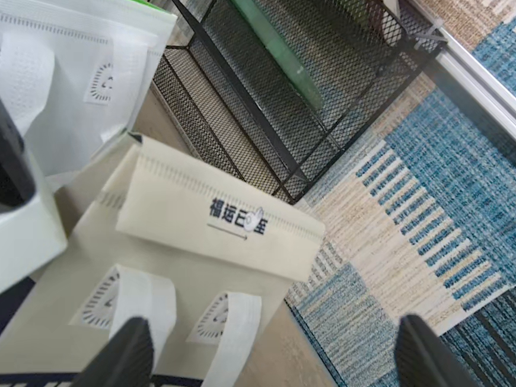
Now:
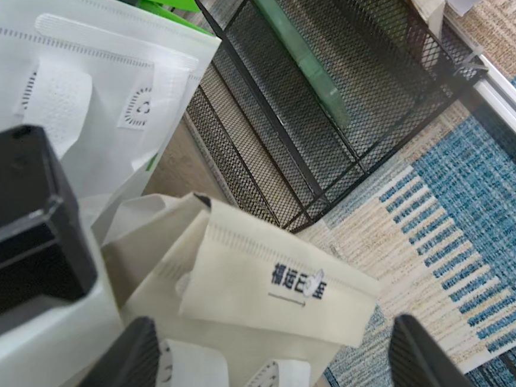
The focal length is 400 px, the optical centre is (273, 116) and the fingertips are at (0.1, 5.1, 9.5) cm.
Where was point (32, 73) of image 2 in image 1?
out of view
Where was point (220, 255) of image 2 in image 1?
[154, 184]
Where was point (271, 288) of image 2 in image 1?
[210, 219]
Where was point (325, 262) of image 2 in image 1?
[265, 201]
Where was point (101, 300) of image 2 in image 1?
[39, 210]
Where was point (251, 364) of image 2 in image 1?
[205, 297]
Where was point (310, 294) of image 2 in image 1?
[251, 229]
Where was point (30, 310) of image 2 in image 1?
out of view
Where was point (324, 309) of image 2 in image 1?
[268, 244]
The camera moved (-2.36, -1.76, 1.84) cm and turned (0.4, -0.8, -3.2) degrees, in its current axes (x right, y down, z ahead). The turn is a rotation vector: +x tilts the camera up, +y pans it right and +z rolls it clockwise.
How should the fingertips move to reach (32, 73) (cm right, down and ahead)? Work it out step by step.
Match in image 1: out of view, so can't triangulate
Depth ≈ 18.6 cm
Right of the camera = (x - centre x) × depth / focal length = (32 - 273) × 18.6 / 400 = -11.2 cm
Down from the camera = (y - centre y) × depth / focal length = (73 - 116) × 18.6 / 400 = -2.0 cm
From the fingertips = (right, down, depth) - fingertips = (-11.2, -2.0, 18.6) - (0.1, 5.1, 9.5) = (-11.3, -7.1, 9.1) cm
Is that point where the fingertips would close? no
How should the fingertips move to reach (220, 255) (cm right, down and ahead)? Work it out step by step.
Match in image 1: (154, 184)
Lens distortion: small
Without the rotation = (154, 184) rotated by (-0.4, 0.8, 3.2) degrees = (156, 180)
Shift in y = 180 - 255 = -75 px
Pixels from centre = 180 - 116 = 64 px
Depth = (focal length × move down - pixels from centre × move ahead) / shift = (400 × (-1.76) - 64 × 1.84) / (-75) = (-704 - 117.76) / (-75) = -821.76 / (-75) = 11.0 cm
Right of the camera ≈ -1.4 cm
Down from the camera ≈ 3.5 cm
From the fingertips = (right, down, depth) - fingertips = (-1.4, 3.5, 11.0) - (0.1, 5.1, 9.5) = (-1.5, -1.6, 1.5) cm
Is that point where the fingertips would close? no
